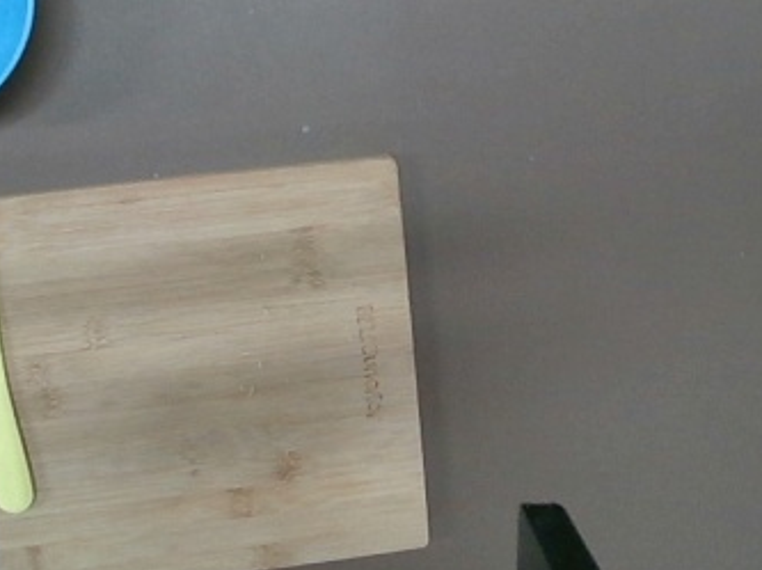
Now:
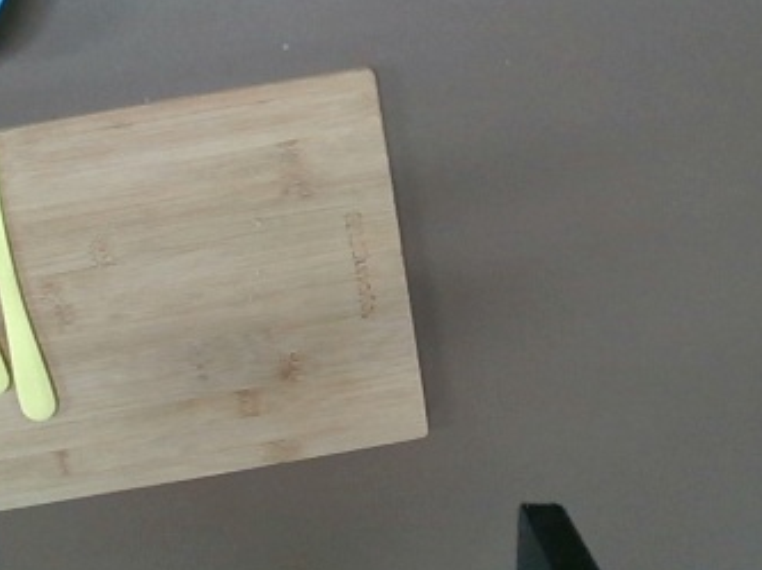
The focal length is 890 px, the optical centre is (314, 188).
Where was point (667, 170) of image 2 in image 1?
[686, 278]
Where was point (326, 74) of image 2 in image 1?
[346, 160]
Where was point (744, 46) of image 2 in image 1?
out of view
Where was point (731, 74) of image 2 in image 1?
[754, 184]
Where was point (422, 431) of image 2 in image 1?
[422, 541]
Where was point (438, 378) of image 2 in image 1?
[441, 484]
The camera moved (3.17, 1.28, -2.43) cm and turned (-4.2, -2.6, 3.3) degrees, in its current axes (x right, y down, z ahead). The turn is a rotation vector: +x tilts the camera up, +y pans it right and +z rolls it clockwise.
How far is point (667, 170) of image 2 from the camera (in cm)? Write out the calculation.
Same point in image 1: (686, 278)
Lens distortion: small
Corrected for the turn = (686, 278) rotated by (4.2, 2.6, -3.3) degrees = (736, 191)
Parallax in x = 736 - 667 = 69 px
Pixels from centre = 736 - 314 = 422 px
Depth = (focal length * move right - pixels from centre * move ahead) / parallax = (890 * 3.17 - 422 * (-2.43)) / 69 = (2821.3 - (-1025.46)) / 69 = 3846.76 / 69 = 55.8 cm
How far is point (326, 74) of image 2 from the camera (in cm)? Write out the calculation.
Same point in image 1: (346, 160)
Lens distortion: small
Corrected for the turn = (346, 160) rotated by (4.2, 2.6, -3.3) degrees = (383, 91)
Parallax in x = 383 - 326 = 57 px
Pixels from centre = 383 - 314 = 69 px
Depth = (focal length * move right - pixels from centre * move ahead) / parallax = (890 * 3.17 - 69 * (-2.43)) / 57 = (2821.3 - (-167.67)) / 57 = 2988.97 / 57 = 52.4 cm
